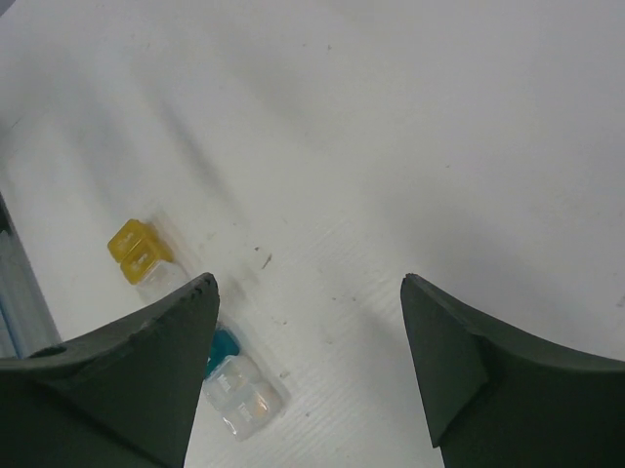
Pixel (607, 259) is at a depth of 25.8 cm.
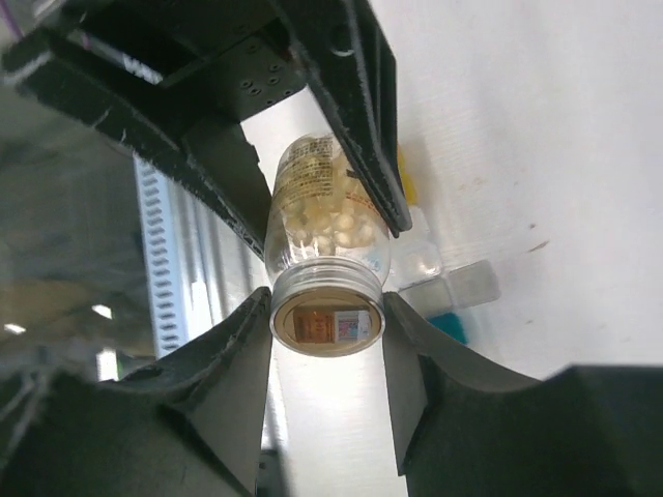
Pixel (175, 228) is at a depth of 40.6 cm.
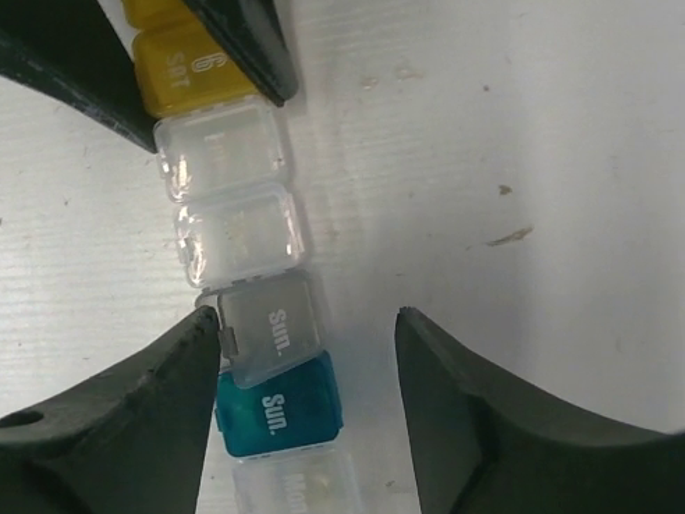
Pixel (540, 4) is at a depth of 18.6 cm.
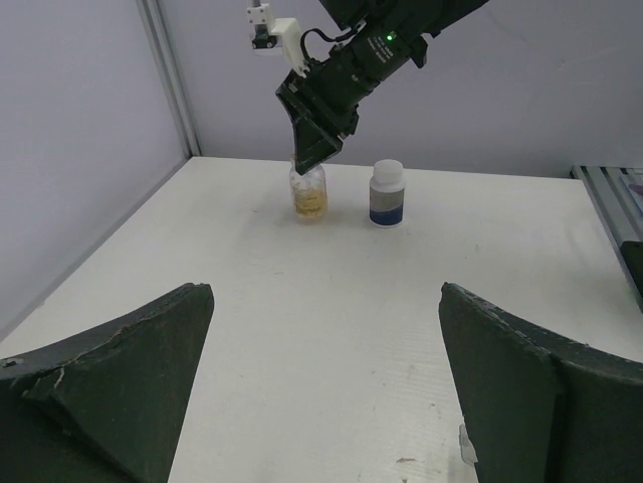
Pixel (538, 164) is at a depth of 68.0 cm.
